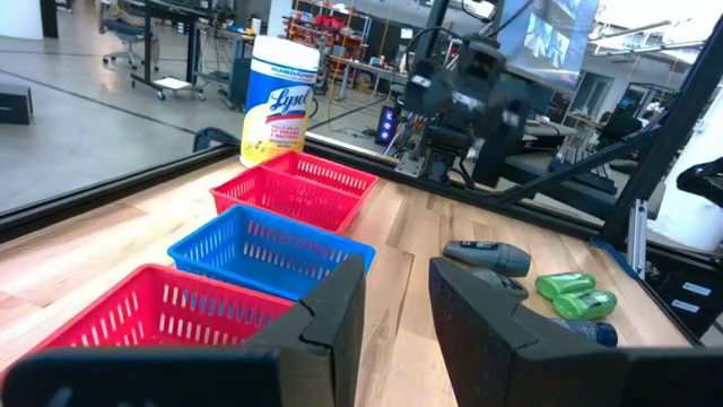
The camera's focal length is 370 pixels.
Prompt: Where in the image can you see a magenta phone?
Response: I can't spot any magenta phone.

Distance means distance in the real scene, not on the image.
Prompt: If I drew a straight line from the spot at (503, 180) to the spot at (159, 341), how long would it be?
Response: It's about 99 cm.

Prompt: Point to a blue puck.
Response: I don't see a blue puck.

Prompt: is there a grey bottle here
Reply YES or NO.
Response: YES

